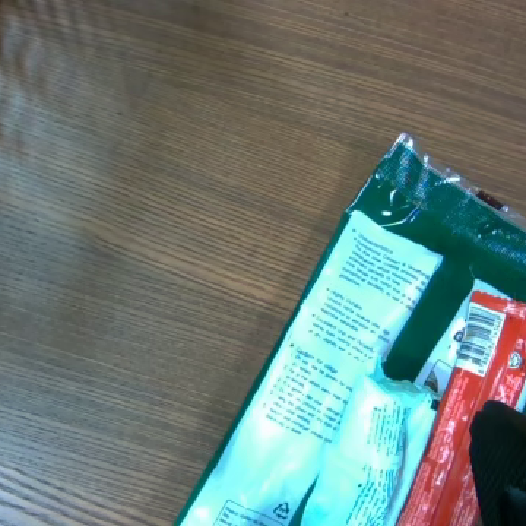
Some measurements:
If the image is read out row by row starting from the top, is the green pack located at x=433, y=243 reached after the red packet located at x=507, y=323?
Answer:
no
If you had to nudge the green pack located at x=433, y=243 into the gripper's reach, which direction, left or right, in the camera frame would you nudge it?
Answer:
left
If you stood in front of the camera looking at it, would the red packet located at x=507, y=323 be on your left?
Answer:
yes
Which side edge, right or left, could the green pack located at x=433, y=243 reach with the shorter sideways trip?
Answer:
right
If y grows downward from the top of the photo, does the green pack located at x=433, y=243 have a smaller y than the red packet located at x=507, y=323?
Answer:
yes
